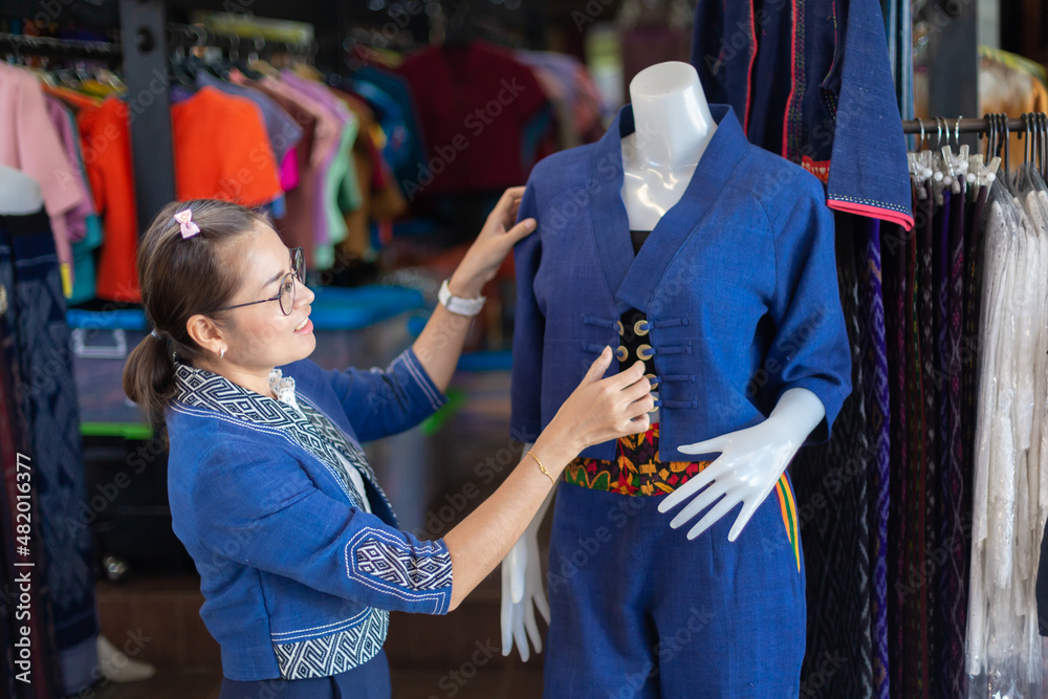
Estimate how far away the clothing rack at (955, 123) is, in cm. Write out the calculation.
Opposite edges: (902, 126), (1025, 124)
True size ≈ 23.3 cm
Apparent size = √((1025 - 902)² + (126 - 124)²) = 123 px
Focal length ≈ 860 px
Distance from the camera = focal length × true size / apparent size = 860 × 23.3 / 123 = 162.9 cm
